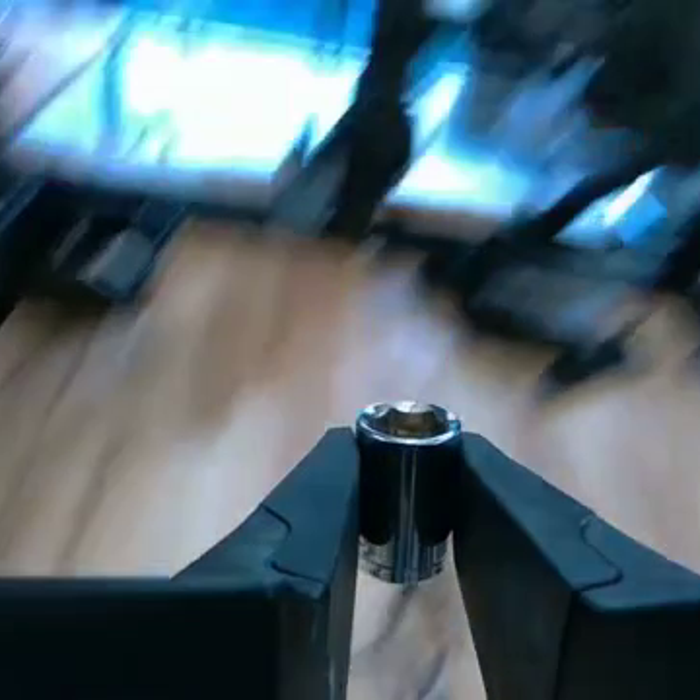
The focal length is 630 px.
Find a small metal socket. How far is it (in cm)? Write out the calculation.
Position in the image: (405, 487)
Opposite edges: (409, 401), (409, 584)
Apparent span = 584 - 401 = 183 px
Physical span ≈ 2.9 cm
Distance = focal length * physical span / apparent span = 630 * 2.9 / 183 = 10.0 cm
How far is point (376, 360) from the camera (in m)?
0.547
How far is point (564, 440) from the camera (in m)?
0.510
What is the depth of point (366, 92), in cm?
57.6
